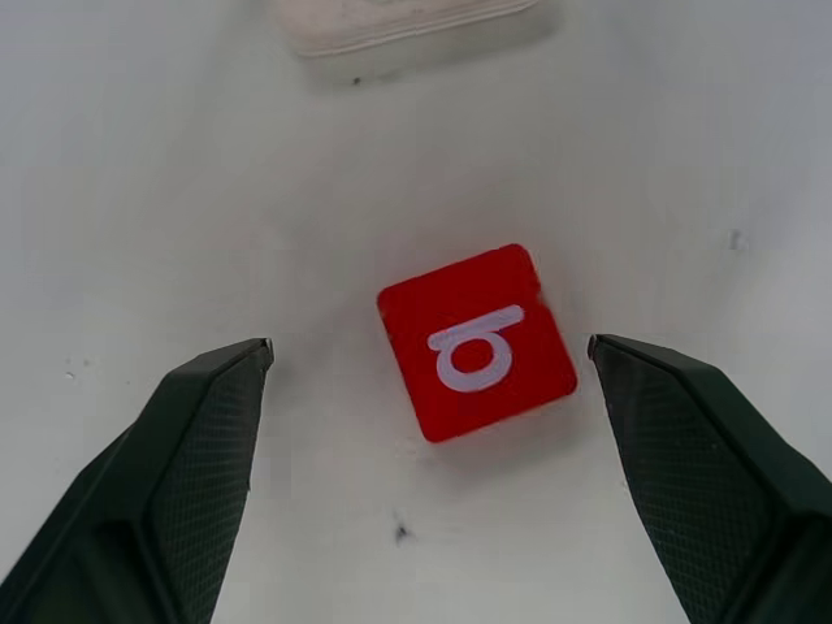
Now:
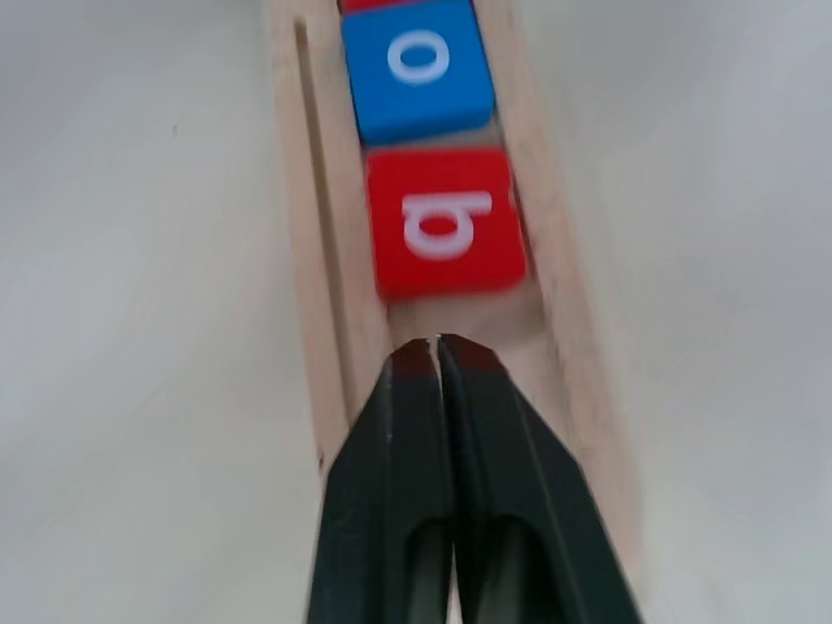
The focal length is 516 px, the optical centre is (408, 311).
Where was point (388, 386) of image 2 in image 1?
on the gripper
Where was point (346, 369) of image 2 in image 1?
out of view
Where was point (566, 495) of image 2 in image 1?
on the gripper
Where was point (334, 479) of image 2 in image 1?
on the gripper
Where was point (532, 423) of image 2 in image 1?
on the gripper
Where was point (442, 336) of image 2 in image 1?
on the gripper
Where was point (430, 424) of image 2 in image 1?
on the gripper
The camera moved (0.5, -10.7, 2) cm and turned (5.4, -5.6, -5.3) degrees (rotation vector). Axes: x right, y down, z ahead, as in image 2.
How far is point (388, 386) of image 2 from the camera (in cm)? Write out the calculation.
In image 1: it moves with the camera, so can't triangulate
Estimated depth ≈ 7.6 cm
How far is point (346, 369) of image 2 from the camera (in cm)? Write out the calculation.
In image 1: out of view, so can't triangulate
Estimated depth ≈ 11.0 cm
